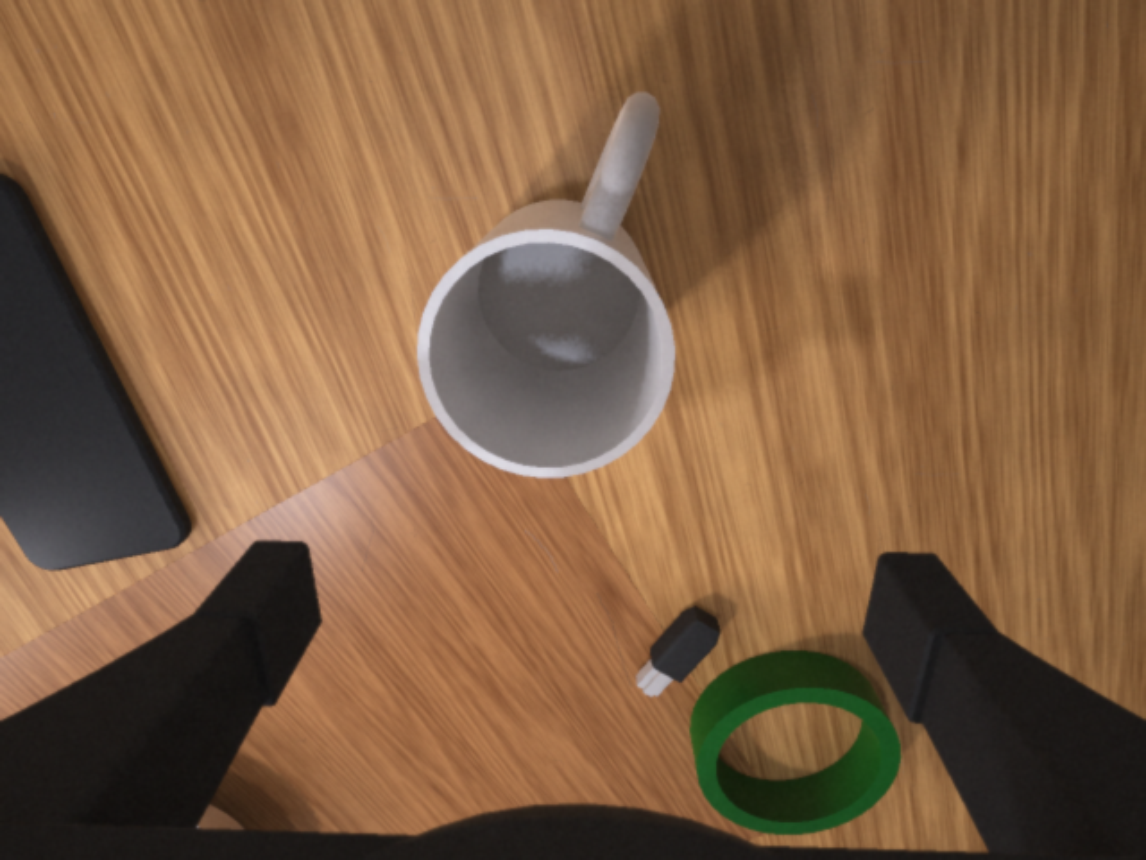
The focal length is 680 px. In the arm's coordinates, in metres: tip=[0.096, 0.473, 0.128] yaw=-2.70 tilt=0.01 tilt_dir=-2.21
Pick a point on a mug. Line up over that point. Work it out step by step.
Mug: pixel (554, 326)
Spot straight below the gripper: (588, 337)
Offset right in the picture ≈ -0.013 m
Offset up in the picture ≈ 0.005 m
Picture right, in the arm's axes = (cos(yaw), sin(yaw)) = (cos(-2.70), sin(-2.70)) = (-0.904, -0.427)
Picture up, in the arm's axes = (-sin(yaw), cos(yaw)) = (0.427, -0.904)
Move = offset right * picture right + offset up * picture up = -0.013 * (-0.904, -0.427) + 0.005 * (0.427, -0.904) = (0.014, 0.001) m
Target = tip + move = (0.096, 0.473) + (0.014, 0.001) = (0.110, 0.474) m
Distance to move = sqrt(0.014^2 + 0.001^2) = 0.014 m
Lined up before the move (within 0.02 m)? 0.014 < 0.02, so yes
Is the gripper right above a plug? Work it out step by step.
Plug: pixel (679, 649)
Spot straight below the gripper: (588, 337)
Offset right in the picture ≈ 0.042 m
Offset up in the picture ≈ -0.139 m
Picture right, in the arm's axes = (cos(yaw), sin(yaw)) = (cos(-2.70), sin(-2.70)) = (-0.904, -0.427)
Picture up, in the arm's axes = (-sin(yaw), cos(yaw)) = (0.427, -0.904)
Move = offset right * picture right + offset up * picture up = 0.042 * (-0.904, -0.427) + (-0.139) * (0.427, -0.904) = (-0.097, 0.108) m
Target = tip + move = (0.096, 0.473) + (-0.097, 0.108) = (-0.001, 0.581) m
Distance to move = sqrt((-0.097)^2 + 0.108^2) = 0.145 m
Lined up (within 0.02 m)? 0.145 >= 0.02, so no
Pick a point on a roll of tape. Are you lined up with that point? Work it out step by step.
Roll of tape: pixel (804, 794)
Spot straight below the gripper: (588, 337)
Offset right in the picture ≈ 0.111 m
Offset up in the picture ≈ -0.234 m
Picture right, in the arm's axes = (cos(yaw), sin(yaw)) = (cos(-2.70), sin(-2.70)) = (-0.904, -0.427)
Picture up, in the arm's axes = (-sin(yaw), cos(yaw)) = (0.427, -0.904)
Move = offset right * picture right + offset up * picture up = 0.111 * (-0.904, -0.427) + (-0.234) * (0.427, -0.904) = (-0.200, 0.164) m
Target = tip + move = (0.096, 0.473) + (-0.200, 0.164) = (-0.104, 0.637) m
Distance to move = sqrt((-0.200)^2 + 0.164^2) = 0.259 m
Lined up (within 0.02 m)? 0.259 >= 0.02, so no
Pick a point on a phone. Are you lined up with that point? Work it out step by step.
Phone: pixel (68, 420)
Spot straight below the gripper: (588, 337)
Offset right in the picture ≈ -0.208 m
Offset up in the picture ≈ -0.033 m
Picture right, in the arm's axes = (cos(yaw), sin(yaw)) = (cos(-2.70), sin(-2.70)) = (-0.904, -0.427)
Picture up, in the arm's axes = (-sin(yaw), cos(yaw)) = (0.427, -0.904)
Move = offset right * picture right + offset up * picture up = -0.208 * (-0.904, -0.427) + (-0.033) * (0.427, -0.904) = (0.174, 0.119) m
Target = tip + move = (0.096, 0.473) + (0.174, 0.119) = (0.270, 0.592) m
Distance to move = sqrt(0.174^2 + 0.119^2) = 0.211 m
Lined up (within 0.02 m)? 0.211 >= 0.02, so no
